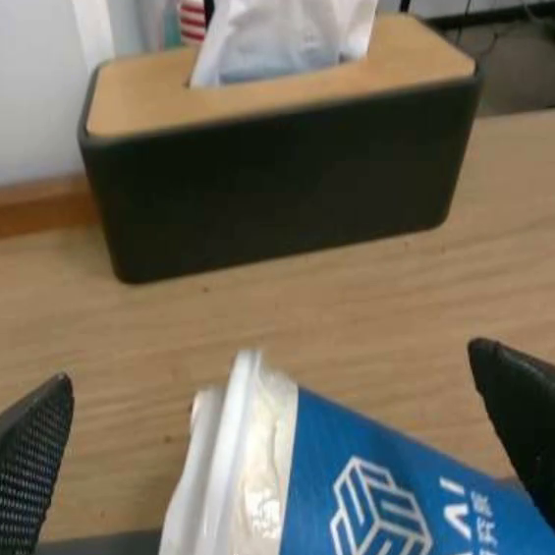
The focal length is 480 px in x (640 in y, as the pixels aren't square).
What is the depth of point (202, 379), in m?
0.279
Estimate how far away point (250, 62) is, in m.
0.305
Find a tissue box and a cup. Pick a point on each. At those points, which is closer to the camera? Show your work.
Tissue box: at (278, 158), depth ≈ 29.5 cm
Cup: at (385, 542), depth ≈ 13.7 cm
Compare the depths: 13.7 < 29.5
Answer: cup
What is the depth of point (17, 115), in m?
0.355
